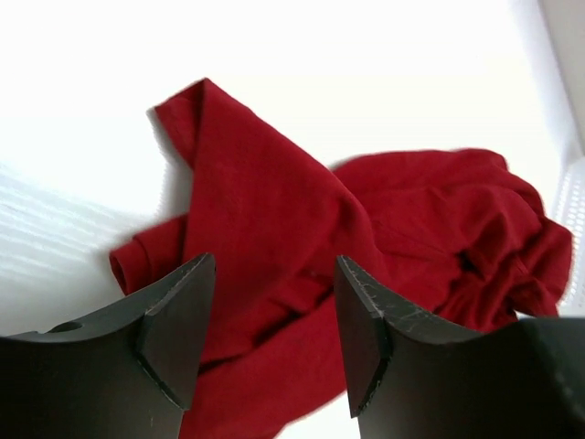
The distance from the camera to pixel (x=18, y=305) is 14.2 centimetres.
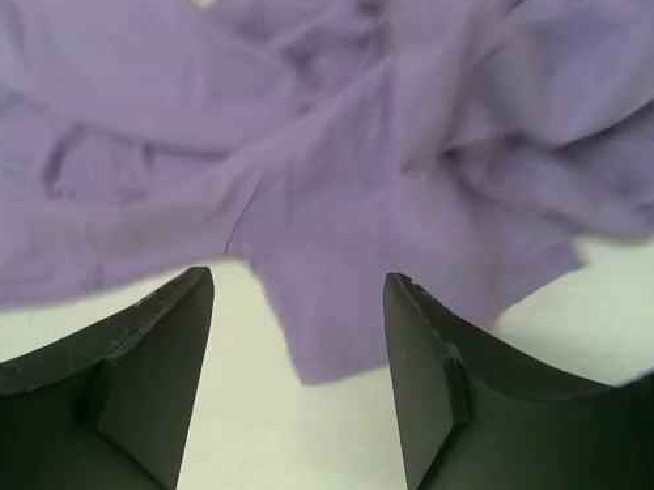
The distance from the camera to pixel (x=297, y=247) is 29.1 centimetres.
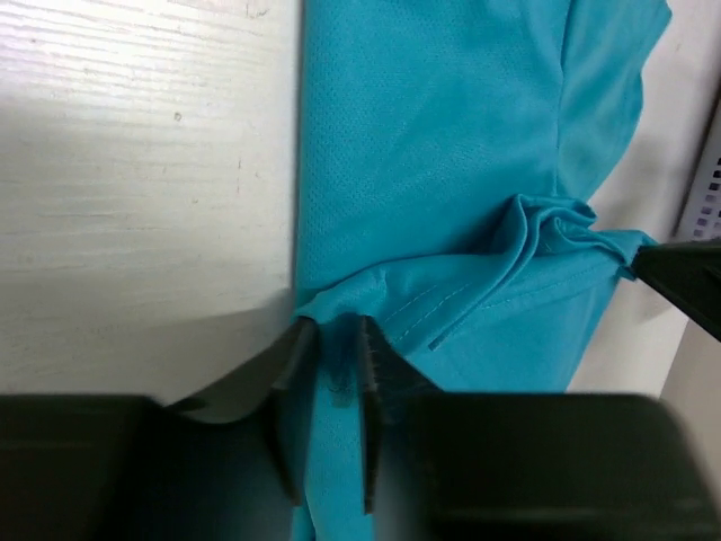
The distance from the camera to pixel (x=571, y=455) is 3.0 centimetres.
